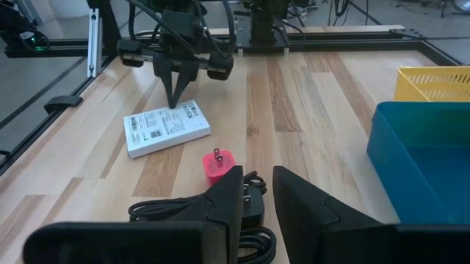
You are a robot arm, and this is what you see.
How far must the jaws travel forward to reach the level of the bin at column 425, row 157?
roughly 18.2 cm

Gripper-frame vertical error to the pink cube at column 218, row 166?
6.9 cm down

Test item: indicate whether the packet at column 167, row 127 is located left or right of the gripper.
left

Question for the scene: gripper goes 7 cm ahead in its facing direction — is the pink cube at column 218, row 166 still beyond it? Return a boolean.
true

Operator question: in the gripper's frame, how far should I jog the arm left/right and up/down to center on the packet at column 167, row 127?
11.2 cm left, then 6.0 cm down

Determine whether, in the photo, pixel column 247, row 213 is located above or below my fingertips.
below

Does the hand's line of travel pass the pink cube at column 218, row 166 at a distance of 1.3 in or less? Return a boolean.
false

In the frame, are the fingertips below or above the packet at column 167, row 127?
below

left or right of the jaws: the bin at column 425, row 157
right

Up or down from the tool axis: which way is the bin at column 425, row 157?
down

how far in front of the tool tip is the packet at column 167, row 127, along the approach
roughly 23.5 cm

